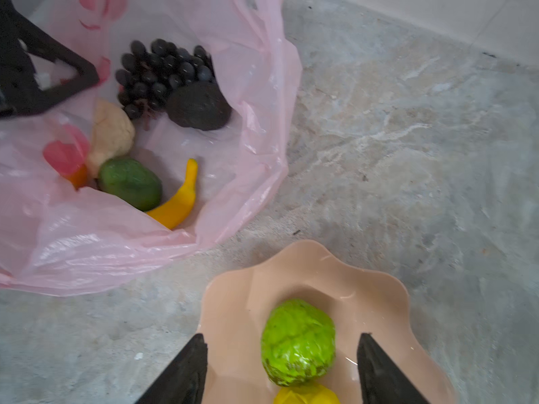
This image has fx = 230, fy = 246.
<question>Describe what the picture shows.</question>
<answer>A pink plastic bag holding dark grapes, a yellow banana-shaped item and other produce lies on a grey marbled surface, beside a peach scalloped dish with a bumpy green item and something yellow in it, with dark gripper parts at the edges.</answer>
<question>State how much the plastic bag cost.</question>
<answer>Can't tell from the photo.</answer>
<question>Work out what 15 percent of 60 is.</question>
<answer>15 percent of 60 is 9.</answer>
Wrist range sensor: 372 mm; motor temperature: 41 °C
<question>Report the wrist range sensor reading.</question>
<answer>372 mm</answer>
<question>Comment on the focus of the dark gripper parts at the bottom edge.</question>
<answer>They look blurry.</answer>
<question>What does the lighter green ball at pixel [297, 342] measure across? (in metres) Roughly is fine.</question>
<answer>Something like 0.07 meters.</answer>
